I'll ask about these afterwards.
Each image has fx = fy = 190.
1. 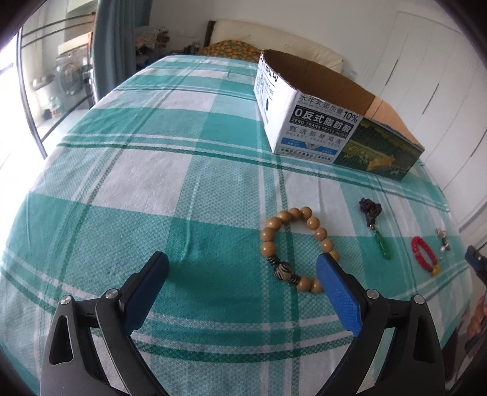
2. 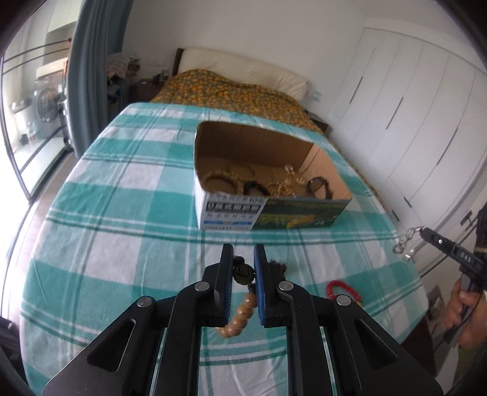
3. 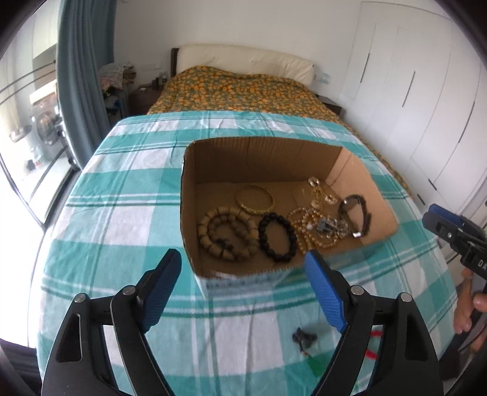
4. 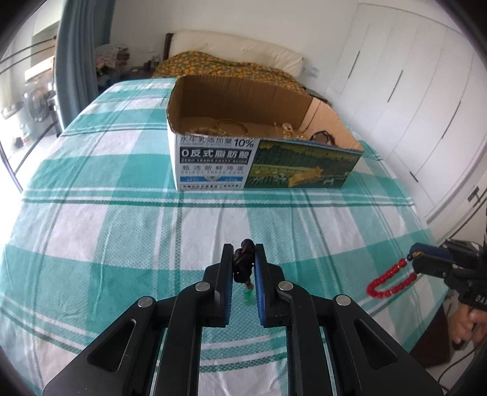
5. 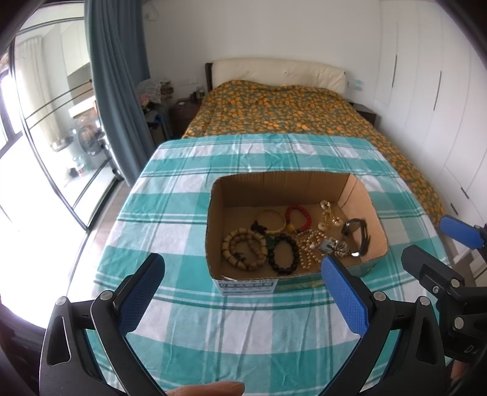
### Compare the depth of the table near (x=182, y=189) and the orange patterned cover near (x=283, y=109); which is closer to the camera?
table

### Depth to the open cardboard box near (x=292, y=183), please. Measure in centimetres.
36.8

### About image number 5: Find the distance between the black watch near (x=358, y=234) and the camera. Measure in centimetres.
32.7

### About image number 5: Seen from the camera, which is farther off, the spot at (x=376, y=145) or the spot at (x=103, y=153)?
spot at (x=103, y=153)

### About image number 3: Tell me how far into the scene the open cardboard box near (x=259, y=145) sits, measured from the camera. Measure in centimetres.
28.8

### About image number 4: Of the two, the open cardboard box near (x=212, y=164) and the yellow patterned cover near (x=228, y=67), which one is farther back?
yellow patterned cover

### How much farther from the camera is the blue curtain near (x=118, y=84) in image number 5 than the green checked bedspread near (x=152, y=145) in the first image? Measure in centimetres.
95.4

